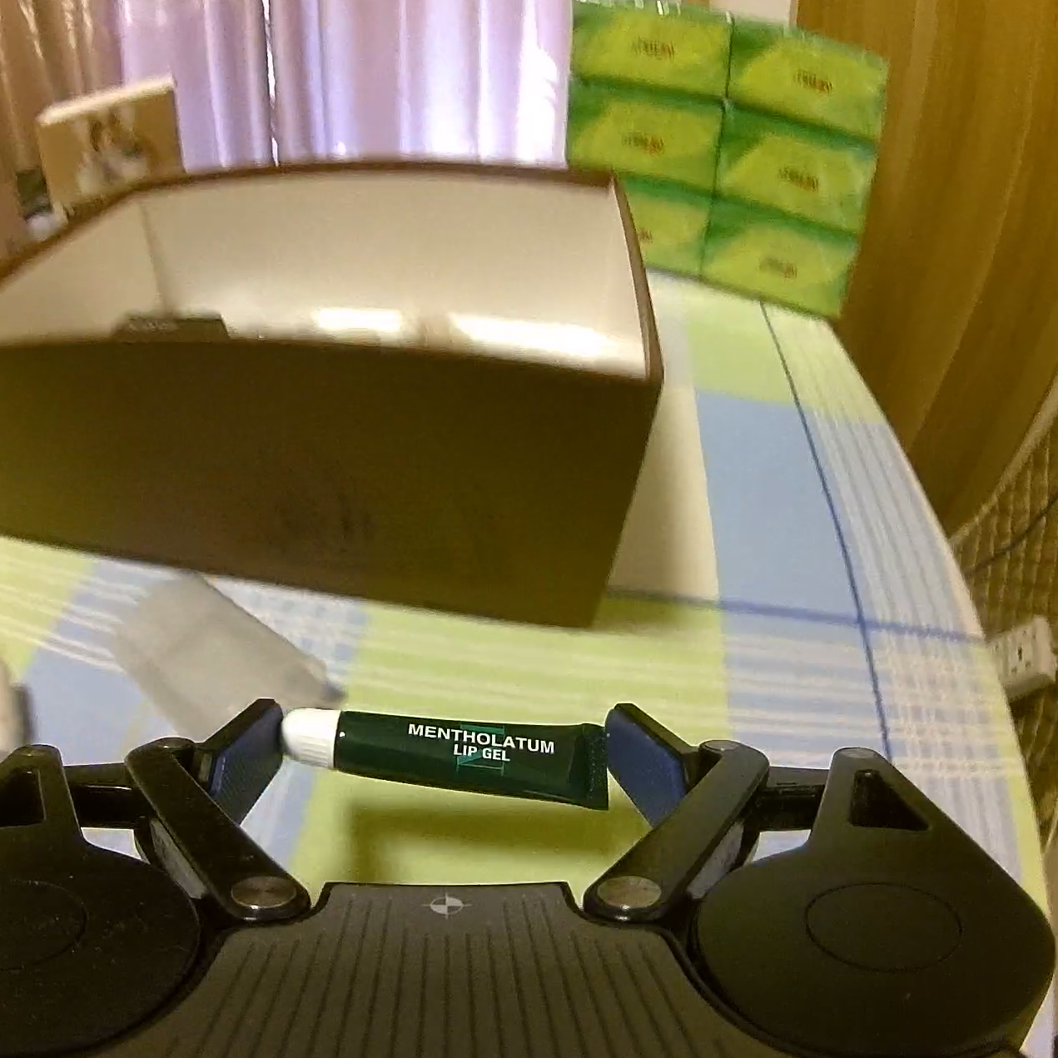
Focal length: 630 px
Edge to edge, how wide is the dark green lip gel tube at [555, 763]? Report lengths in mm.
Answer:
14 mm.
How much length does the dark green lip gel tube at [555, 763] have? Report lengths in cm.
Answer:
6.8 cm.
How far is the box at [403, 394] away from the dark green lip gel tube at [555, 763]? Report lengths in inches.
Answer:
4.4 in.
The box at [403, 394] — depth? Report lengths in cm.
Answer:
17.6 cm.
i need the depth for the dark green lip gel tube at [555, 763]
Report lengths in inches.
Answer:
4.7 in.
